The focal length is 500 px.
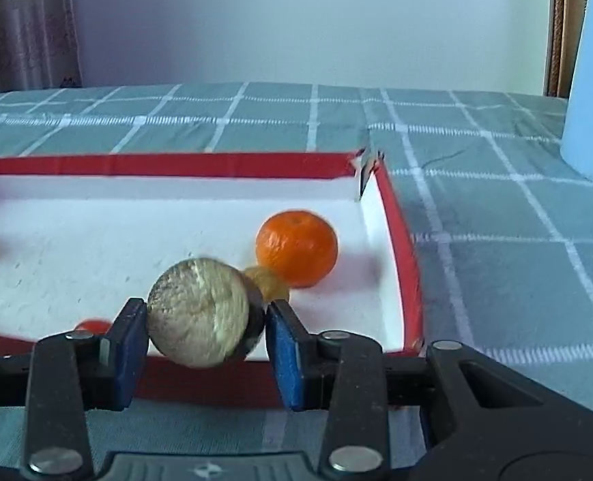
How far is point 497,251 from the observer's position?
0.309m

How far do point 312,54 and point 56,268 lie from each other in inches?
37.54

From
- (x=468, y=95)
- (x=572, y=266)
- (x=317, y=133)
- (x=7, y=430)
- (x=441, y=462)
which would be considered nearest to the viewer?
(x=441, y=462)

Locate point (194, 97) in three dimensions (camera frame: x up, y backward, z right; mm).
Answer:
(174, -594, -122)

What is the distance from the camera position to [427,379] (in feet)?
0.294

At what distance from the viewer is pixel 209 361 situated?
127 millimetres

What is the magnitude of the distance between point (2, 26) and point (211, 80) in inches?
22.45

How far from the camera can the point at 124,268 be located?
282 mm

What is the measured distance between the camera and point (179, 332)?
0.127 m

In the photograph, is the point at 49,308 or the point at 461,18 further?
the point at 461,18

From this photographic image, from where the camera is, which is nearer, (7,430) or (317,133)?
(7,430)

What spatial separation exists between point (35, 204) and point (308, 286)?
216mm

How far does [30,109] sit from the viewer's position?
0.577 metres

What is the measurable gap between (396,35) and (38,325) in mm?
992

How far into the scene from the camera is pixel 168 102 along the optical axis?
1.900ft

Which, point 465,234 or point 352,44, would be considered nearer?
point 465,234

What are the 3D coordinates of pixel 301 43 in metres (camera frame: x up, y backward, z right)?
(0.442, -1.099, 0.022)

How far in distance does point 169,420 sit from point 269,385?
0.145 feet

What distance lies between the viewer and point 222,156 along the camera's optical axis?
0.345 m

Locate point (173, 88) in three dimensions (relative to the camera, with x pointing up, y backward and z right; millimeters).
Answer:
(196, -625, -156)

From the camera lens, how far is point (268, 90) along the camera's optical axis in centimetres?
62.3

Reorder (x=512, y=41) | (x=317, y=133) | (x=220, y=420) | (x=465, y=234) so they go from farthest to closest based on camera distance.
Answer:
1. (x=512, y=41)
2. (x=317, y=133)
3. (x=465, y=234)
4. (x=220, y=420)

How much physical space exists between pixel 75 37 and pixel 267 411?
137.4cm
